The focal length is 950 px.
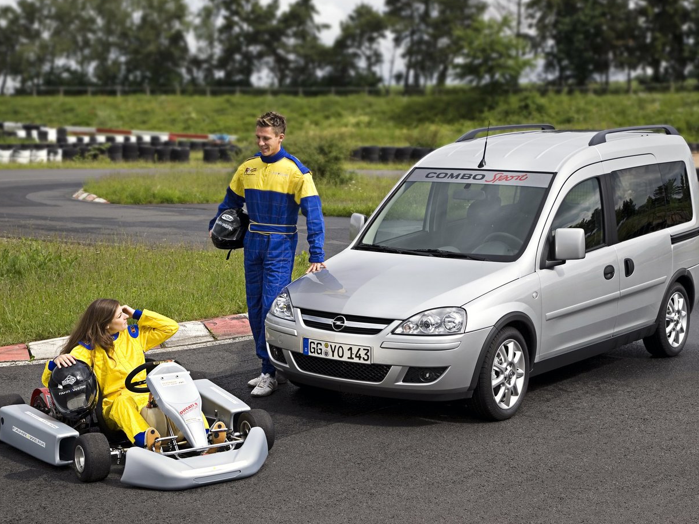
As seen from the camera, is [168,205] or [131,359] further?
[168,205]

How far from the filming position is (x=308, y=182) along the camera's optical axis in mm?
7359

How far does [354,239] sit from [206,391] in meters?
2.20

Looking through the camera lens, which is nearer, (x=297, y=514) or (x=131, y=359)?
(x=297, y=514)

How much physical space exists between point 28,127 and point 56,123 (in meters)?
18.8

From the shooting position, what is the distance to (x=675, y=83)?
69.7 metres

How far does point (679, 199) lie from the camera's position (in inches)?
352

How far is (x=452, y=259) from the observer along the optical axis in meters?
7.19

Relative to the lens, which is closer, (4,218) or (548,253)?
(548,253)

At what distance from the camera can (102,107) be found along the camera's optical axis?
71259 millimetres

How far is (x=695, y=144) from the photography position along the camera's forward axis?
1730 inches

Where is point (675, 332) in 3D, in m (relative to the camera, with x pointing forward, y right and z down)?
(8.78, 3.02, 0.65)

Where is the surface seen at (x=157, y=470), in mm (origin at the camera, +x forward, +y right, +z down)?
(5336, -1081, 1178)

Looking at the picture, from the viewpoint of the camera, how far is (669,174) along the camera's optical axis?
350 inches

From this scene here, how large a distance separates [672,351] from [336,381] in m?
3.71

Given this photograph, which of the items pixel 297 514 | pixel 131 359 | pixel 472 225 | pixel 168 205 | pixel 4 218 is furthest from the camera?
pixel 168 205

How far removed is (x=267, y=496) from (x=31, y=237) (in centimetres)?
1025

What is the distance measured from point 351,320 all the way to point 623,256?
2.67m

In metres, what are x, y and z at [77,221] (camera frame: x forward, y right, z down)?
(18.61, -5.36, -0.80)

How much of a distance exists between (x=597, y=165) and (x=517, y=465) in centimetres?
308

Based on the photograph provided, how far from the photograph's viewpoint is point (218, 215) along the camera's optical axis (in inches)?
302

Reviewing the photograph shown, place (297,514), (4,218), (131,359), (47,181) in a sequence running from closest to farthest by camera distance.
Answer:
(297,514) < (131,359) < (4,218) < (47,181)

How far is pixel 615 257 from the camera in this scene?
7786 mm
